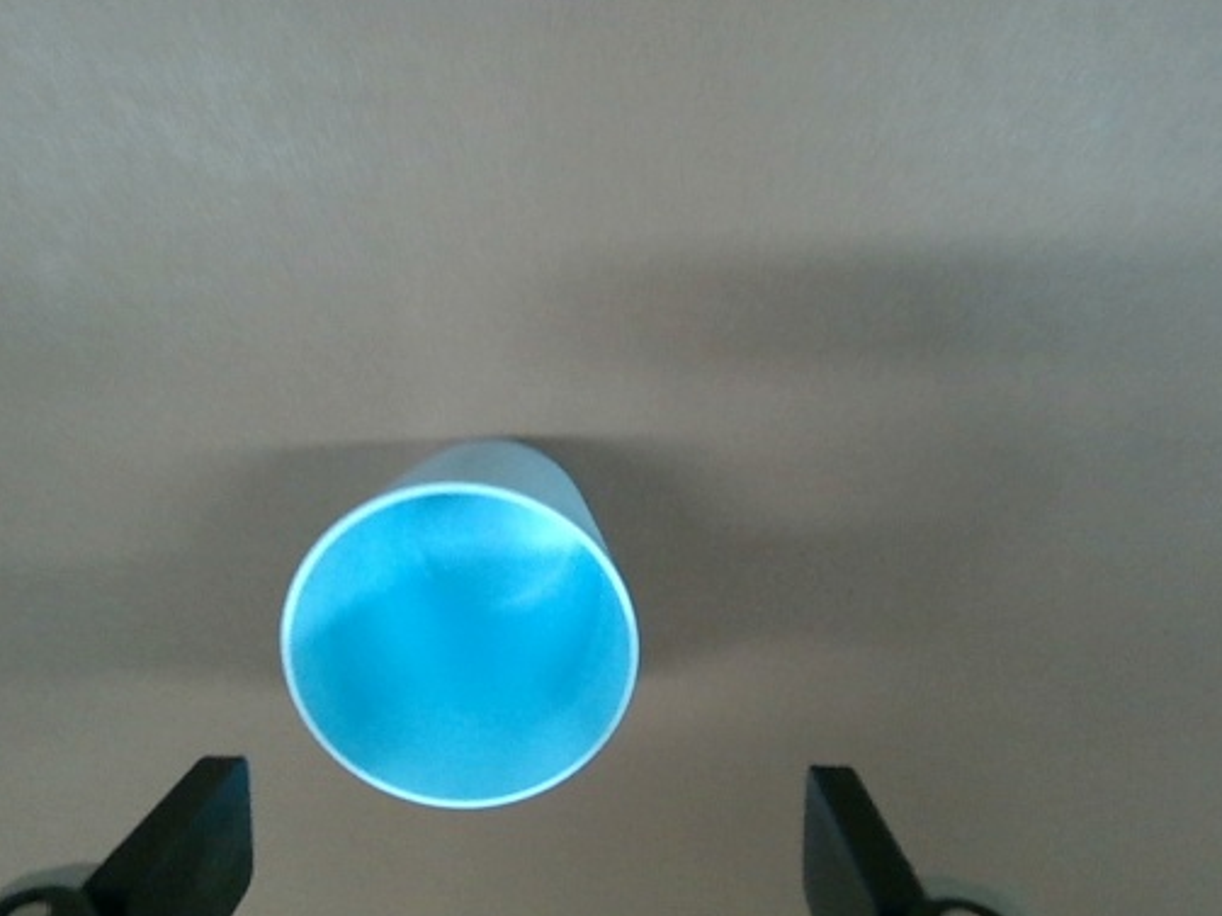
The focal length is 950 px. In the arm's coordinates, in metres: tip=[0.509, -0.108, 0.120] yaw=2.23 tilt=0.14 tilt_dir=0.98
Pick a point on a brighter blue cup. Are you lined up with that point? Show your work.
Brighter blue cup: at (460, 632)
Going straight down, the gripper lands at: (535, 577)
Error right in the image ≈ -0.022 m
Error up in the image ≈ -0.013 m
Image right, in the arm's axes = (cos(yaw), sin(yaw)) = (cos(2.23), sin(2.23)) = (-0.612, 0.790)
Image up, in the arm's axes = (-sin(yaw), cos(yaw)) = (-0.790, -0.612)
Move = error right × image right + error up × image up = -0.022 × (-0.612, 0.790) + (-0.013) × (-0.790, -0.612) = (0.024, -0.009) m
Goal = tip + move = (0.509, -0.108) + (0.024, -0.009) = (0.533, -0.117) m
Distance to move = √(0.024² + (-0.009)²) = 0.026 m
Lined up (within 0.02 m)? 0.026 ≥ 0.02, so no
